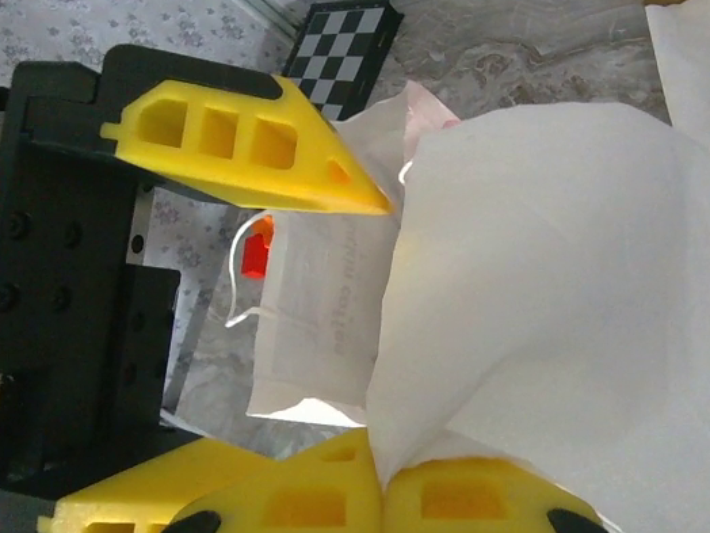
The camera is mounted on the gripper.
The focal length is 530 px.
nearer the camera? the point at (447, 517) or the point at (79, 408)
Options: the point at (447, 517) | the point at (79, 408)
the point at (447, 517)
What depth does the camera see the point at (481, 27) at?
Options: 689 millimetres | 1222 millimetres
689 millimetres
Pick the farther one: the point at (268, 10) or the point at (228, 501).
Options: the point at (268, 10) | the point at (228, 501)
the point at (268, 10)
What's the length of the vector from the point at (481, 27) to the point at (79, 408)?
Options: 693 millimetres | 1409 millimetres | 341 millimetres
693 millimetres
Please report the distance between the lens and the point at (468, 503).
Options: 7 millimetres | 16 millimetres | 73 millimetres | 34 millimetres
73 millimetres
Measure the point at (468, 503) to the point at (228, 501), straight line.
Options: 32 millimetres | 15 millimetres
32 millimetres
Along the viewing direction, how far away is the point at (53, 223)?
Options: 132 millimetres | 60 millimetres
132 millimetres
How far is the point at (268, 10) located from the point at (447, 517)?
Options: 4283 millimetres | 1033 millimetres | 2103 millimetres
1033 millimetres
